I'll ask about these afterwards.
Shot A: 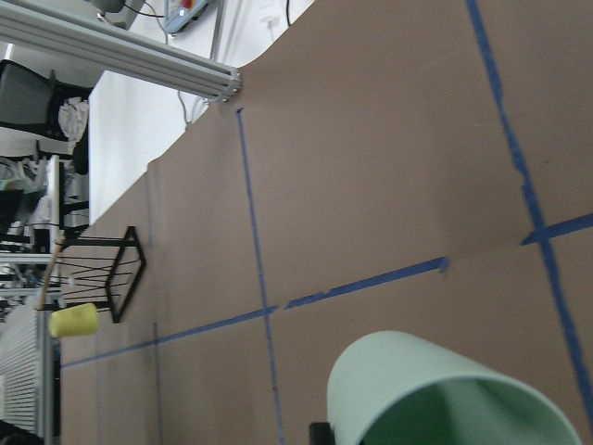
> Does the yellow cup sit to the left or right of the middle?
Left
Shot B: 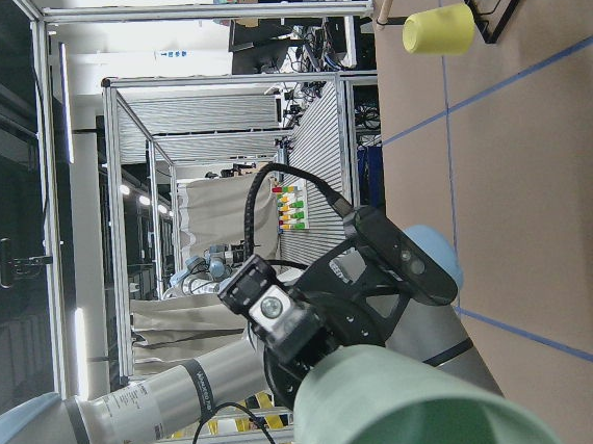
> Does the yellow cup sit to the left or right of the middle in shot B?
Right
